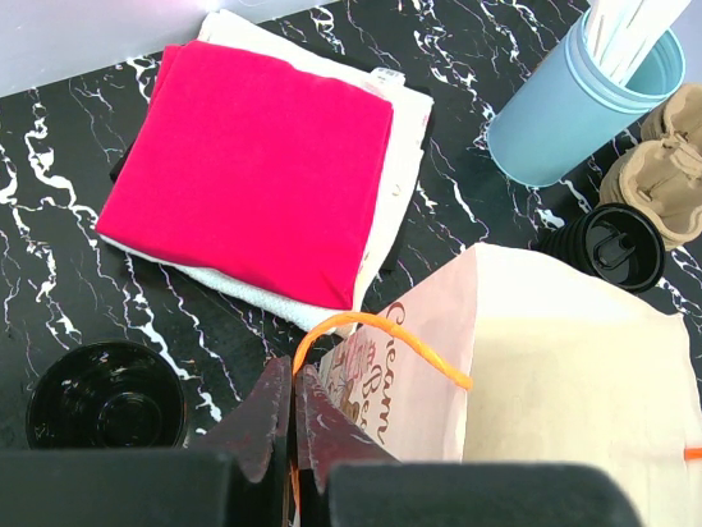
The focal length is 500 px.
Right or left: which way to slide the gripper toward the orange handle at (422,351)?
[A] left
[B] right
Answer:
[B]
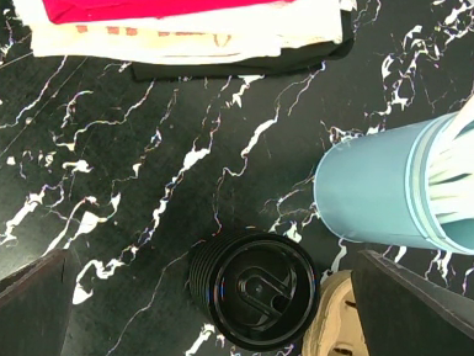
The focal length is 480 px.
Right or left: which way to slide the gripper toward the teal cup at (373,178)?
[A] right
[B] left
Answer:
[A]
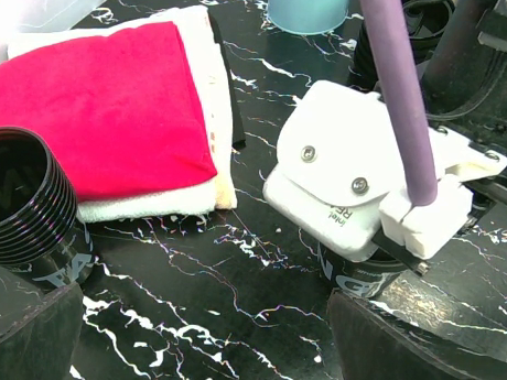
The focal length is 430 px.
Right or left: which way to slide the gripper toward the dark cup at (1,194)?
[A] right
[B] left
Answer:
[B]
